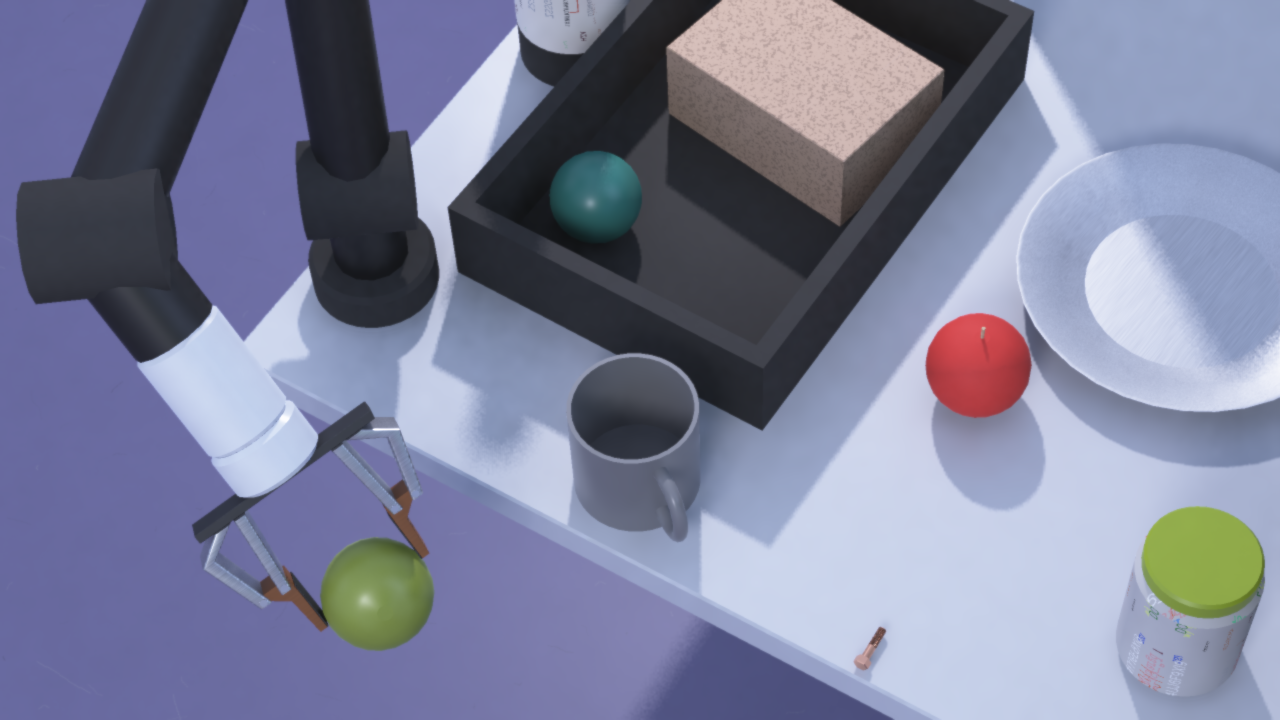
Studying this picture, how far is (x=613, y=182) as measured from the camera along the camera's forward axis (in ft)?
5.532

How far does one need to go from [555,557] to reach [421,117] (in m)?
0.621

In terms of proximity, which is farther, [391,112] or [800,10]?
[391,112]

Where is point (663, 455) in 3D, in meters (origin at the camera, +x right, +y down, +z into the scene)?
(0.015, 0.061, 1.528)

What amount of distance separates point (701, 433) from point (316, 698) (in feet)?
2.768

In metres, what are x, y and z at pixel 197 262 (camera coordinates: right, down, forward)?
(-0.496, -0.109, 2.666)

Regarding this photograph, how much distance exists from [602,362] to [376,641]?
269 millimetres

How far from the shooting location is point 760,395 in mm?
1604

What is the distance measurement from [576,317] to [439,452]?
0.137m

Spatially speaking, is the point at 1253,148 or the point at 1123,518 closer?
the point at 1123,518

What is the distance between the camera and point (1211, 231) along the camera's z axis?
5.640 feet

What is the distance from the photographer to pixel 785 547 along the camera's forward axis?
1.584 metres

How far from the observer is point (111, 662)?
2377 millimetres

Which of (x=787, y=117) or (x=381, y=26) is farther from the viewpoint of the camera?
(x=381, y=26)

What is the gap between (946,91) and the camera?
1806mm

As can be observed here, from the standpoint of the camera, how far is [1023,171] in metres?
1.762

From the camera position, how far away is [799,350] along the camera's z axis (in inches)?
64.10
